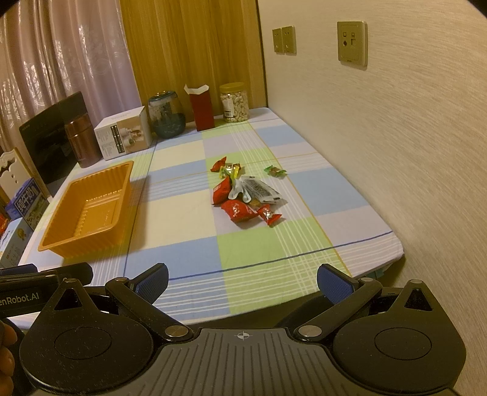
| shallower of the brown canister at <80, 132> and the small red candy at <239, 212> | The small red candy |
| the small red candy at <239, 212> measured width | 1.4 inches |
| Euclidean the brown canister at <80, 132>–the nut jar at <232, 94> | 23.0 inches |
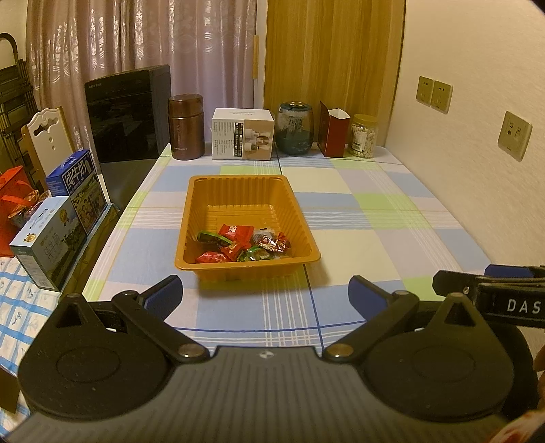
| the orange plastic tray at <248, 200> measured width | 8.5 inches |
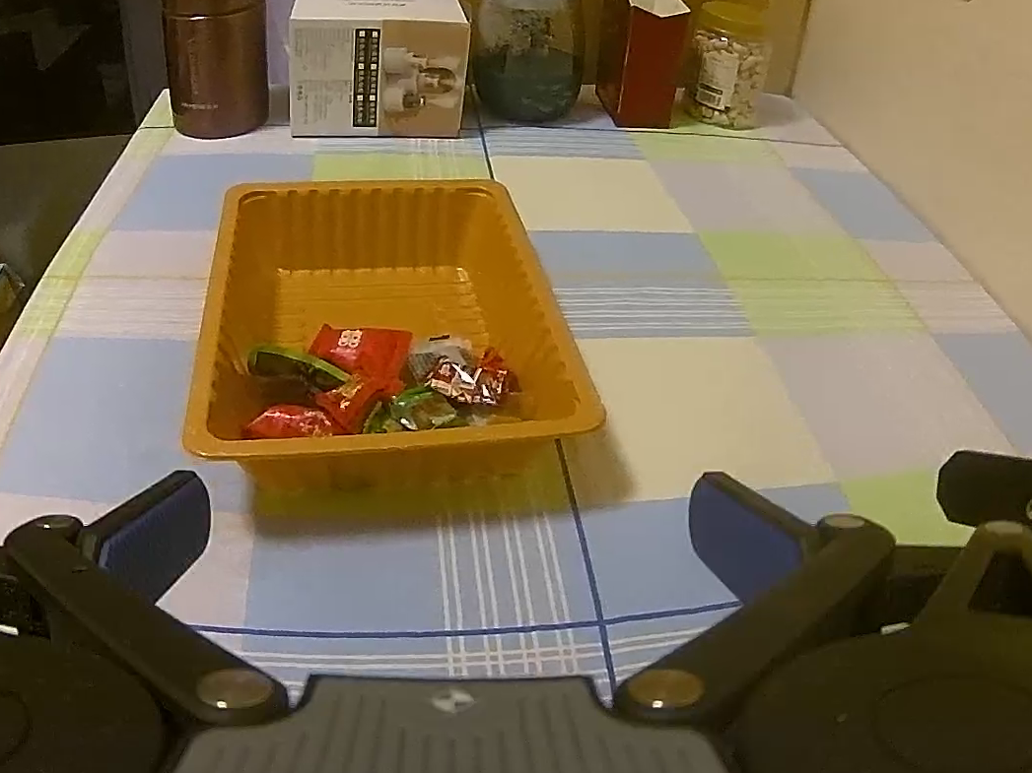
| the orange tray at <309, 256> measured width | 8.5 inches |
